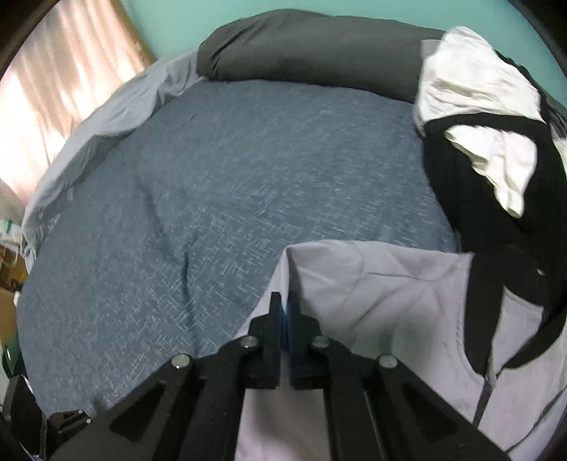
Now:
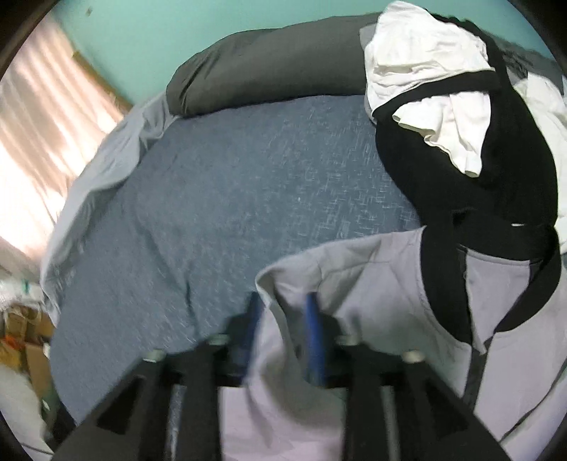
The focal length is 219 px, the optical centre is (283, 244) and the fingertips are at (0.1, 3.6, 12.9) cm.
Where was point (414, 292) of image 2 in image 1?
[452, 317]
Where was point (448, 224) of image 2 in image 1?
[495, 259]
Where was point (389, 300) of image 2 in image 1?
[424, 319]
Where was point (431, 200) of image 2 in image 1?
[473, 227]
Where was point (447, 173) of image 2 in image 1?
[490, 204]
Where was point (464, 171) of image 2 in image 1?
[506, 208]
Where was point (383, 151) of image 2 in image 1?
[429, 164]
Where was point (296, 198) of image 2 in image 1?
[333, 188]
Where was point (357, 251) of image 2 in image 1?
[401, 260]
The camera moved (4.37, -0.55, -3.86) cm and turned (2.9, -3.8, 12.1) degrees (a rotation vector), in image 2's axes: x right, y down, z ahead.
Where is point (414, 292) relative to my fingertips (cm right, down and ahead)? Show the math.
Same point in image 1: (452, 317)
Lens distortion: too large to triangulate
Depth ≈ 15.4 cm
Right of the camera ≈ 10.8 cm
Down from the camera ≈ 4.0 cm
From the fingertips = (right, down, depth) − fingertips = (10.8, 4.0, 15.4) − (0.1, 3.6, 12.9) = (10.7, 0.4, 2.5) cm
Would the fingertips close on that exact spot? no
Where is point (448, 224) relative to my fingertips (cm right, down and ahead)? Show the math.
Same point in image 1: (495, 259)
Lens distortion: too large to triangulate
Depth ≈ 14.9 cm
Right of the camera ≈ 14.2 cm
Down from the camera ≈ -1.7 cm
From the fingertips = (right, down, depth) − fingertips = (14.2, -1.7, 14.9) − (0.1, 3.6, 12.9) = (14.1, -5.3, 2.0) cm
Would the fingertips close on that exact spot? no
